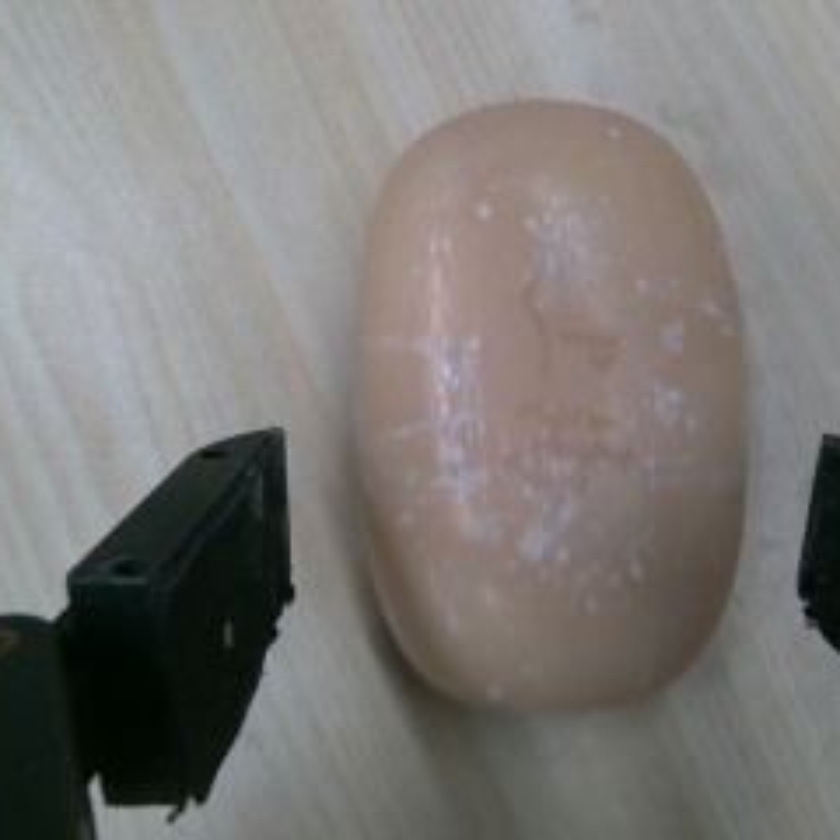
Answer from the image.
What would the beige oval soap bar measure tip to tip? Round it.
0.09m
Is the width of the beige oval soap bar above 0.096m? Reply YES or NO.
NO
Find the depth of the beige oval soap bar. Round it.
0.11m
